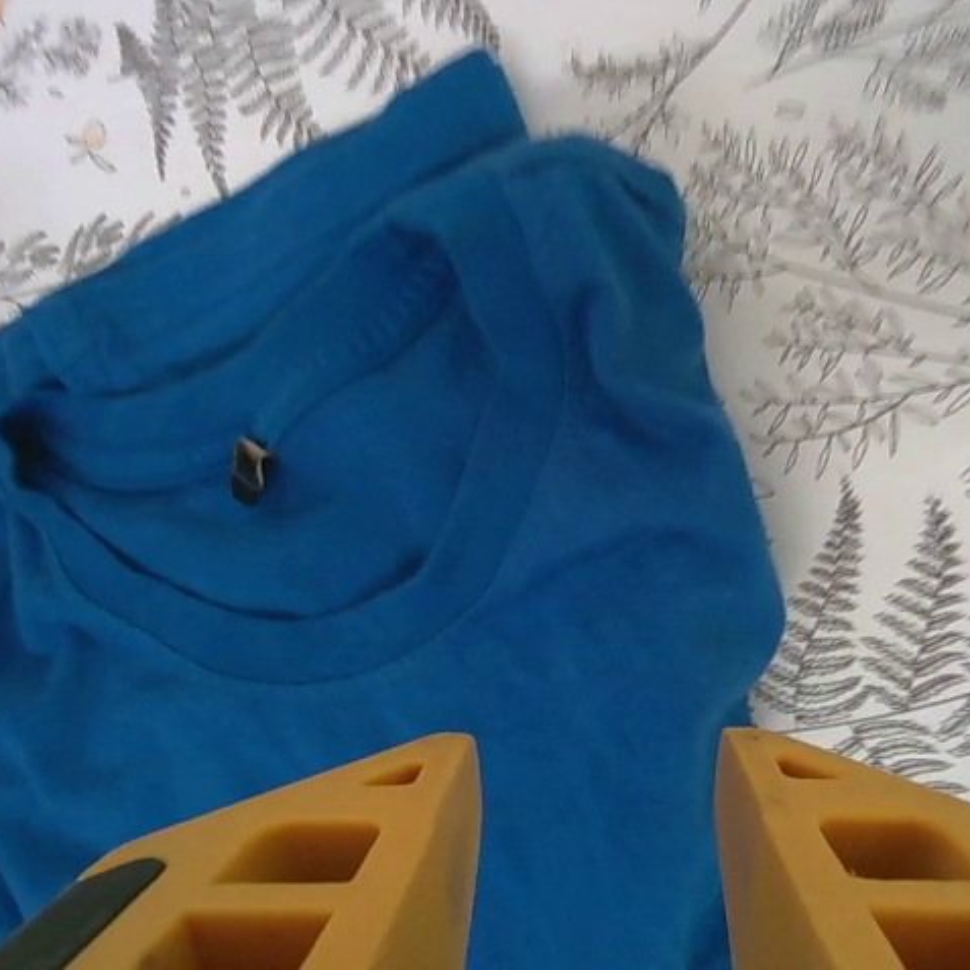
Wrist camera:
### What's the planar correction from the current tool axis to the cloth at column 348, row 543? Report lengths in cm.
left by 6.3 centimetres and down by 3.2 centimetres

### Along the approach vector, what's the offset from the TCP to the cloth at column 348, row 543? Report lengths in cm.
10.6 centimetres

